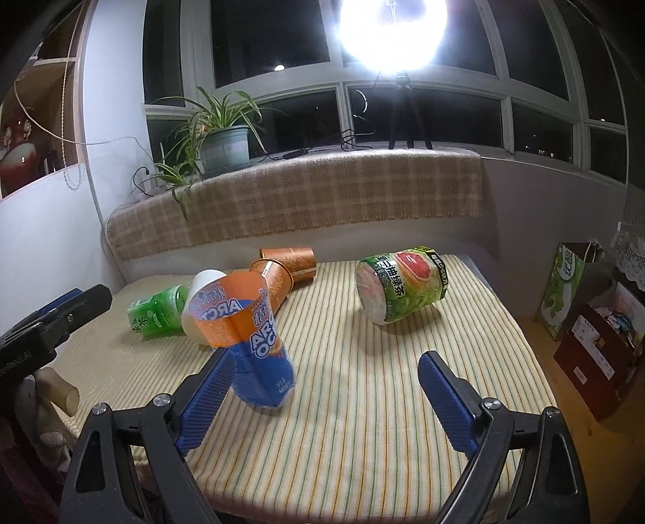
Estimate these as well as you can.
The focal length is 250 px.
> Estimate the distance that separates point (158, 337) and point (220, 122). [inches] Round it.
I get 21in.
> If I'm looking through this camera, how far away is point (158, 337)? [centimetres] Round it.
About 35cm.
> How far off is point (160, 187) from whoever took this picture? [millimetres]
Estimated at 673mm.
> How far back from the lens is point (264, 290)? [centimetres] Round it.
Close to 20cm.
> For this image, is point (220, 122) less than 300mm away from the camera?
no
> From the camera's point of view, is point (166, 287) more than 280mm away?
yes
